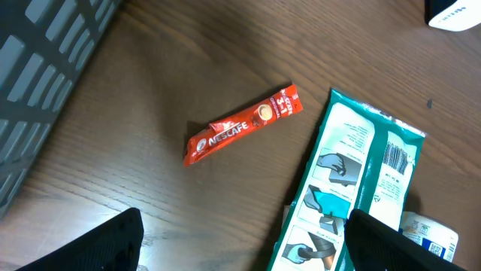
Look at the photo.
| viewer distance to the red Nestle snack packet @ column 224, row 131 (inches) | 10.3 |
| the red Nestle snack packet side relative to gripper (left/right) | left |
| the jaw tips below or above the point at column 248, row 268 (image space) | above |
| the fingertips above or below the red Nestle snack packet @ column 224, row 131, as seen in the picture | below |
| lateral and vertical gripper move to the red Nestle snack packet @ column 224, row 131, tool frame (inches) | 0.7 to the left; 1.5 down |
